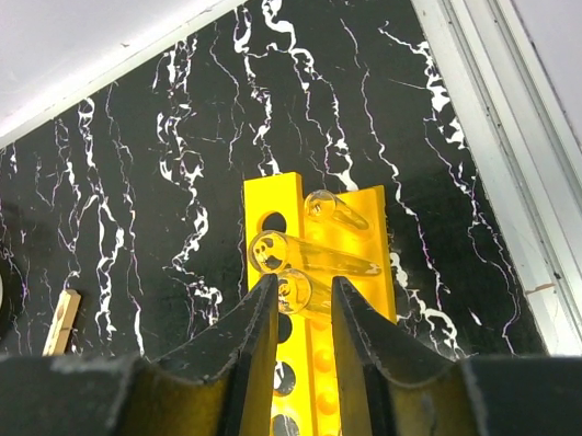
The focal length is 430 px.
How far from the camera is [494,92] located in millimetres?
339

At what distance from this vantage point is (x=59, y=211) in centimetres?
51.2

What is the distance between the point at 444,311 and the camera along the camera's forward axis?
31.3cm

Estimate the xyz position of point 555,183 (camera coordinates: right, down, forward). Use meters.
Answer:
(0.210, -0.027, 0.330)

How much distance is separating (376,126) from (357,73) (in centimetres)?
5.3

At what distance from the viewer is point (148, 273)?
439 millimetres

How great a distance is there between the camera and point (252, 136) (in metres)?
0.411

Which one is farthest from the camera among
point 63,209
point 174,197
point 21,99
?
point 21,99

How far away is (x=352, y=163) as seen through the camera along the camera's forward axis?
36.3 centimetres

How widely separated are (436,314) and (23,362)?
0.315 meters

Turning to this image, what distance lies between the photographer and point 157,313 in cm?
42.6

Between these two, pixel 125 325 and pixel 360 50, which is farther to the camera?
pixel 125 325

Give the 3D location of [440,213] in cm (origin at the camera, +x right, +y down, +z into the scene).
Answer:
(11.5, -0.4, 32.5)

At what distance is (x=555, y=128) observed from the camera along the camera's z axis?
13.54 inches

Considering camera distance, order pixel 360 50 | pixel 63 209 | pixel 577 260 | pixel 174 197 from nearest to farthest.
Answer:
pixel 577 260, pixel 360 50, pixel 174 197, pixel 63 209

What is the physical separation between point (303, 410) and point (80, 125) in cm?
43.2

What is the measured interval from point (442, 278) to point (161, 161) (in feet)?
0.995

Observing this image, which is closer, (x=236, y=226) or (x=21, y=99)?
(x=236, y=226)

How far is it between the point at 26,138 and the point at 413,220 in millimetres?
499

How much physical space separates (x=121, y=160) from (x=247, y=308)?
41.9 centimetres

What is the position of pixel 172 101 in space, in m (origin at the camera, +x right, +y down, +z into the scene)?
(-0.125, -0.123, 0.462)

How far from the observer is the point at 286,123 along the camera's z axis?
397 millimetres

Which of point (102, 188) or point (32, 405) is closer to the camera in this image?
point (32, 405)
